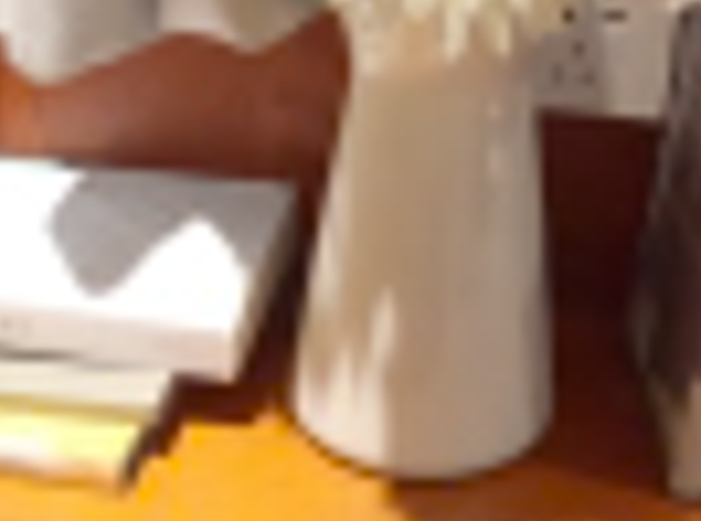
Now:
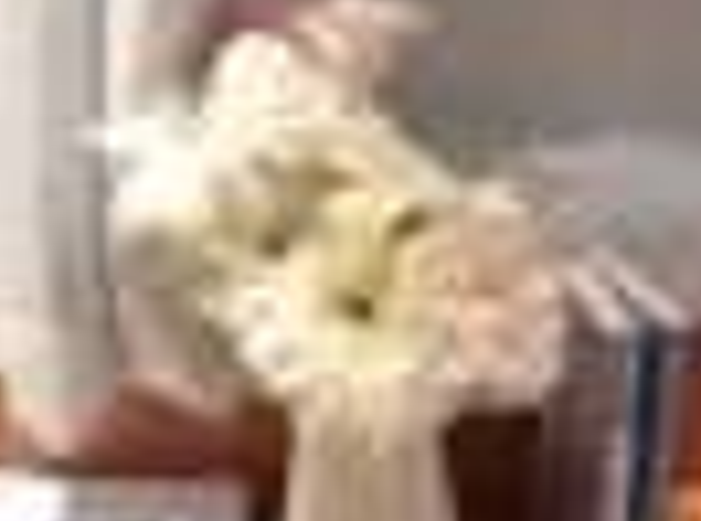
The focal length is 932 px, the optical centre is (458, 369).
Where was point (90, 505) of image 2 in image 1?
[100, 192]
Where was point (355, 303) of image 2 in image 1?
out of view
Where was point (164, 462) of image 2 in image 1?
[200, 157]
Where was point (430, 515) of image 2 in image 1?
[510, 210]
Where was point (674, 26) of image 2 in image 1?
out of view
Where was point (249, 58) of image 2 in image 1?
out of view
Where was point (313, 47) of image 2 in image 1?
out of view
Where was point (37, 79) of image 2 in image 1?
out of view
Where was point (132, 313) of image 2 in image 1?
out of view
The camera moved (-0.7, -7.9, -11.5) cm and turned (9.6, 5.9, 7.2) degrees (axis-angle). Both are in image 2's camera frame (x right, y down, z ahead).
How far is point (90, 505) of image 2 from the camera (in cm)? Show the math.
Same point in image 1: (100, 192)
Lens distortion: too large to triangulate
Depth ~ 58.5 cm
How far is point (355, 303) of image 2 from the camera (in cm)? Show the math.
Same point in image 1: out of view, so can't triangulate
Depth ~ 40.4 cm
